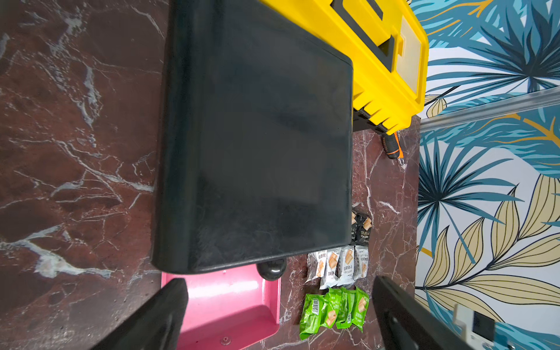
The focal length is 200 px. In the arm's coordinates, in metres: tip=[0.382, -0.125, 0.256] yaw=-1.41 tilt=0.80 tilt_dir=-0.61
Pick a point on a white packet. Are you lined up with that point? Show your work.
White packet: at (329, 280)
Going straight down, the gripper lands at: (234, 255)
Error right in the picture: about 0.284 m
Error up in the picture: about -0.137 m
Picture right, in the arm's axes = (cos(yaw), sin(yaw)) = (cos(-1.41), sin(-1.41)) = (0.160, -0.987)
Picture up, in the arm's axes = (-sin(yaw), cos(yaw)) = (0.987, 0.160)
Move = error right * picture right + error up * picture up = 0.284 * (0.160, -0.987) + (-0.137) * (0.987, 0.160) = (-0.090, -0.302) m
Target = tip + move = (0.382, -0.125) + (-0.090, -0.302) = (0.292, -0.427) m
Length of the move = sqrt((-0.090)^2 + (-0.302)^2) = 0.315 m
Lined up (within 0.02 m)? 0.315 >= 0.02, so no
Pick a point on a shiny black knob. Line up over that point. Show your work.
Shiny black knob: at (271, 270)
Going straight down, the gripper lands at: (234, 255)
Error right in the picture: about 0.047 m
Error up in the picture: about -0.027 m
Picture right, in the arm's axes = (cos(yaw), sin(yaw)) = (cos(-1.41), sin(-1.41)) = (0.160, -0.987)
Picture up, in the arm's axes = (-sin(yaw), cos(yaw)) = (0.987, 0.160)
Move = error right * picture right + error up * picture up = 0.047 * (0.160, -0.987) + (-0.027) * (0.987, 0.160) = (-0.019, -0.051) m
Target = tip + move = (0.382, -0.125) + (-0.019, -0.051) = (0.363, -0.176) m
Length of the move = sqrt((-0.019)^2 + (-0.051)^2) = 0.054 m
Lined up before moving (within 0.02 m)? 0.054 >= 0.02, so no
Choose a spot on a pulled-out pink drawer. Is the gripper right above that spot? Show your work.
Pulled-out pink drawer: at (232, 315)
Going straight down, the gripper lands at: (234, 255)
Error right in the picture: about 0.075 m
Error up in the picture: about -0.146 m
Picture right, in the arm's axes = (cos(yaw), sin(yaw)) = (cos(-1.41), sin(-1.41)) = (0.160, -0.987)
Picture up, in the arm's axes = (-sin(yaw), cos(yaw)) = (0.987, 0.160)
Move = error right * picture right + error up * picture up = 0.075 * (0.160, -0.987) + (-0.146) * (0.987, 0.160) = (-0.132, -0.097) m
Target = tip + move = (0.382, -0.125) + (-0.132, -0.097) = (0.250, -0.222) m
Length of the move = sqrt((-0.132)^2 + (-0.097)^2) = 0.164 m
Lined up (within 0.02 m)? 0.164 >= 0.02, so no
